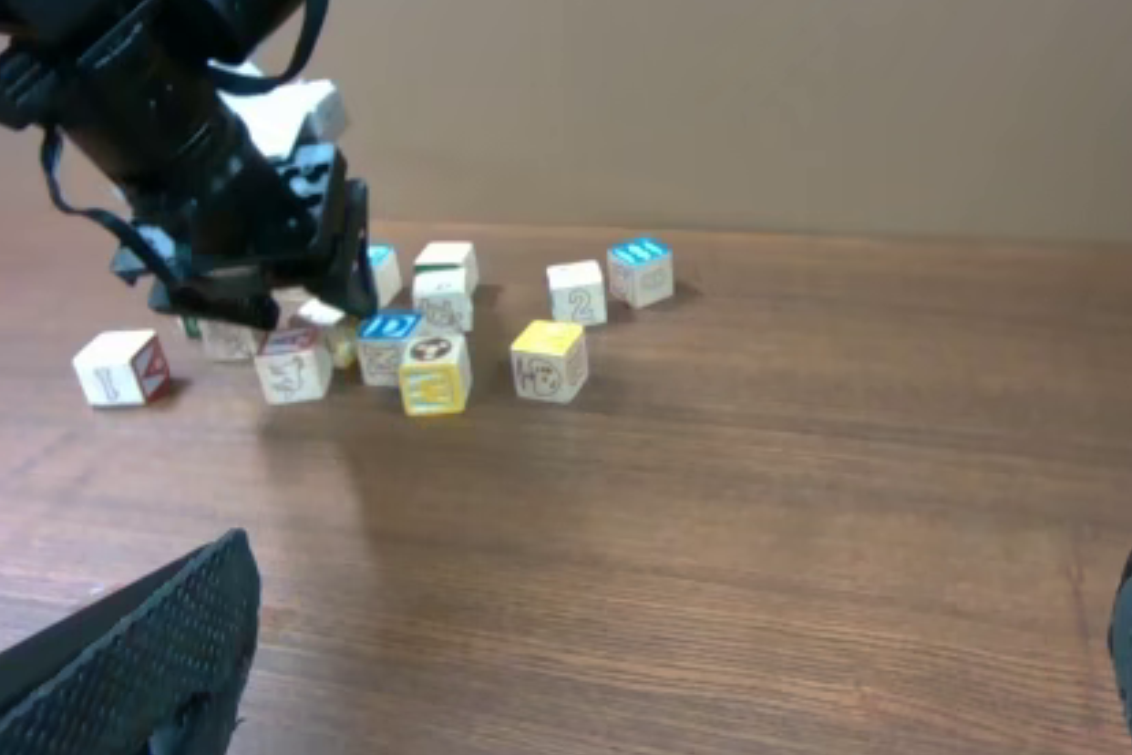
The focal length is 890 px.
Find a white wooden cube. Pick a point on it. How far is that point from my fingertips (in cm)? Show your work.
Where the fingertips would meet: at (684, 589), depth ≈ 9.5 cm
White wooden cube: at (121, 365), depth ≈ 46.1 cm
Forward = object depth - fingertip depth = 46.1 - 9.5 = 36.6 cm
Right of the fingertips ≈ -29.5 cm
Down from the fingertips ≈ 1.9 cm
Total distance = sqrt(forward^2 + right^2 + down^2) = sqrt(36.6^2 + (-29.5)^2 + 1.9^2) = 47.0 cm
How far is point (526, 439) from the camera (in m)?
0.428
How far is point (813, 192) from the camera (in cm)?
62.4
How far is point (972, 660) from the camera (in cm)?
30.2
